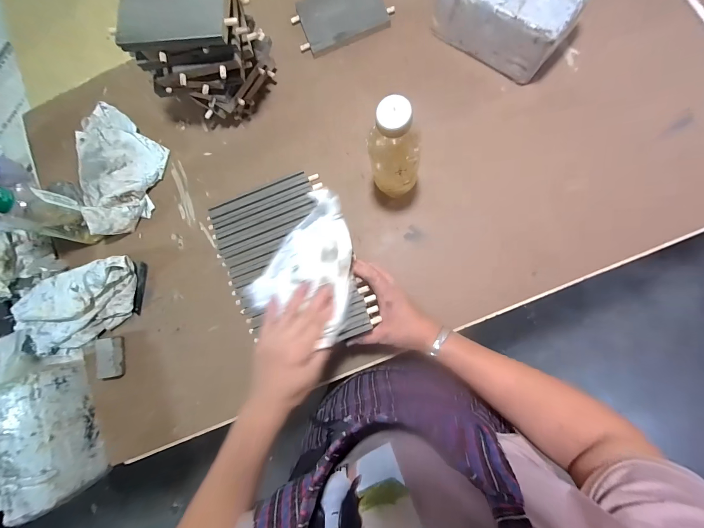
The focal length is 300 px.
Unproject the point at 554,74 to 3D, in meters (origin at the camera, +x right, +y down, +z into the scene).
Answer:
(0.353, -0.329, 0.516)

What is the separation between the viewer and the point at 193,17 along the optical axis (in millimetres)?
412

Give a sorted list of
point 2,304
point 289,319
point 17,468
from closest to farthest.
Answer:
1. point 289,319
2. point 17,468
3. point 2,304

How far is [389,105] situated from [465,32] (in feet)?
1.057

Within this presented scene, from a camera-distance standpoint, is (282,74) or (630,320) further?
(630,320)

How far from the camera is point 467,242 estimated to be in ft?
1.709

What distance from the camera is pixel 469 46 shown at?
1.683 feet

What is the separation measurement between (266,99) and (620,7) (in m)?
0.648

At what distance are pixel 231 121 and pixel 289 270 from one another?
1.198 feet

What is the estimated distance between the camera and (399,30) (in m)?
0.550

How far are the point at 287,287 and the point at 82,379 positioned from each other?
0.503 m

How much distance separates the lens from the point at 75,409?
541 millimetres

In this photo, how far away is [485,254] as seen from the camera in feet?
1.695

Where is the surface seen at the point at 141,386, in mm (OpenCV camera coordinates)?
(-401, 234, 563)

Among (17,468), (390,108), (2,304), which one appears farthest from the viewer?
(2,304)

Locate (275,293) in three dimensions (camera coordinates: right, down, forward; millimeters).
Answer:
(-104, 40, 400)

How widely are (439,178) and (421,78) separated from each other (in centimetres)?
18.1

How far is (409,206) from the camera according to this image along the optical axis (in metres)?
0.526

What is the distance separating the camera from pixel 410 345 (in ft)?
1.378

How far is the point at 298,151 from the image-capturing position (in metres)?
0.555

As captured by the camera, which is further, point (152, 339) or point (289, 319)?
point (152, 339)

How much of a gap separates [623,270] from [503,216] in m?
1.399
